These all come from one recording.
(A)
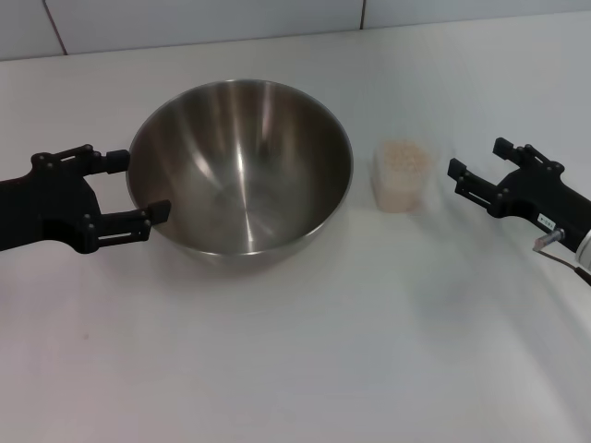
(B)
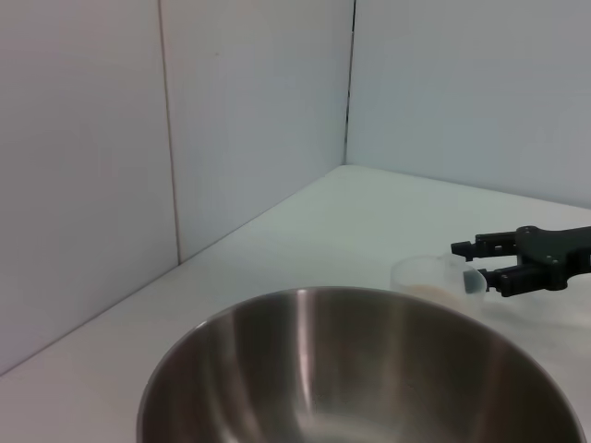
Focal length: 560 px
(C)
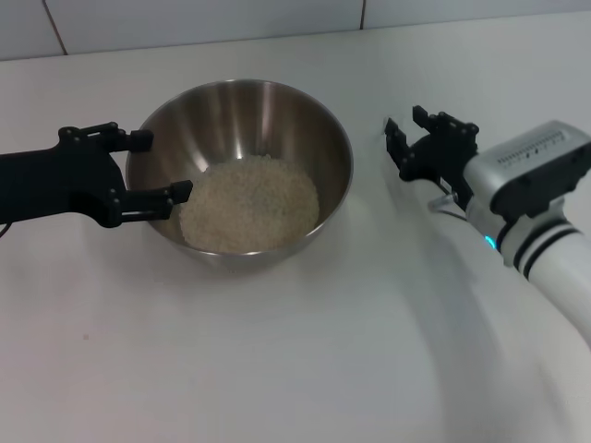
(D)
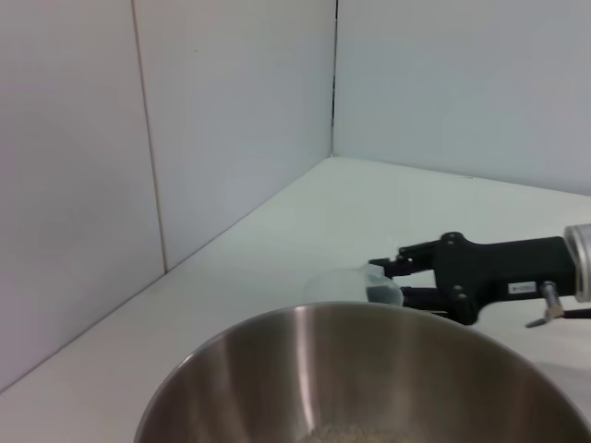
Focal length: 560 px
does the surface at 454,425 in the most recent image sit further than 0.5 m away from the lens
No.

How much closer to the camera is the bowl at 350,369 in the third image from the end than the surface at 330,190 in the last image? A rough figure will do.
0.36 m.

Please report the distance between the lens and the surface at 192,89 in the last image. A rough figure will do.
0.54 m.

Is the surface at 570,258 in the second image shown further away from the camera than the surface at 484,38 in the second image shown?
No.

